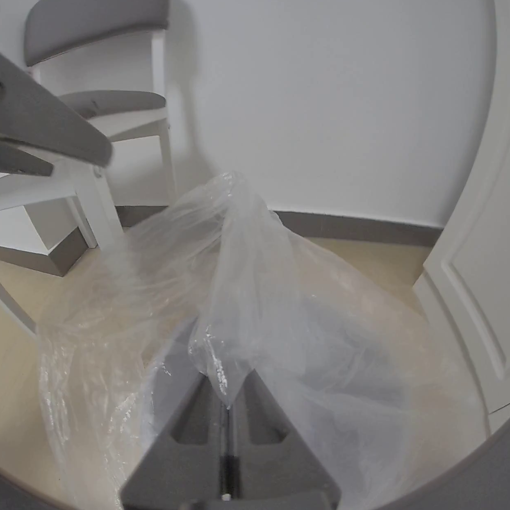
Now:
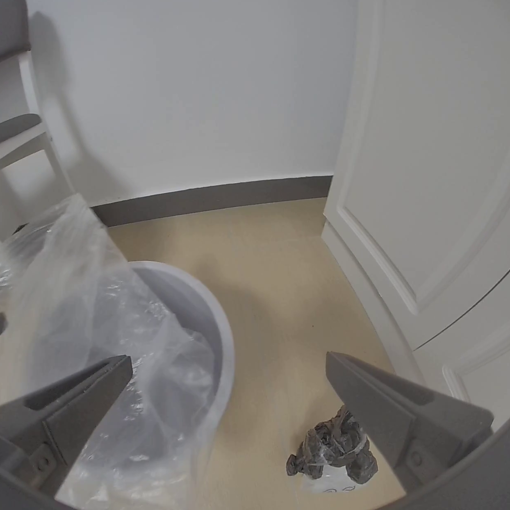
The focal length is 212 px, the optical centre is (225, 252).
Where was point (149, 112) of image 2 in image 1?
[273, 126]
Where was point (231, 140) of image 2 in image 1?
[345, 172]
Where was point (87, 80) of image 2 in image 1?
[216, 77]
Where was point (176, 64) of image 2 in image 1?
[311, 84]
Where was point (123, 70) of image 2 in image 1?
[256, 76]
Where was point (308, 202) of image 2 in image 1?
[399, 248]
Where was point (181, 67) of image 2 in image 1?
[315, 88]
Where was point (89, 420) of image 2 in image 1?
on the gripper
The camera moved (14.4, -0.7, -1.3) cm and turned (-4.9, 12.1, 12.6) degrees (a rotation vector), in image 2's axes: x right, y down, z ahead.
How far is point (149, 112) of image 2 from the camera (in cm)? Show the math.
Same point in image 1: (273, 126)
Lens distortion: too large to triangulate
Depth ≈ 47.8 cm
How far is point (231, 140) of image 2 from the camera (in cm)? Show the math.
Same point in image 1: (345, 172)
Lens distortion: too large to triangulate
Depth ≈ 57.1 cm
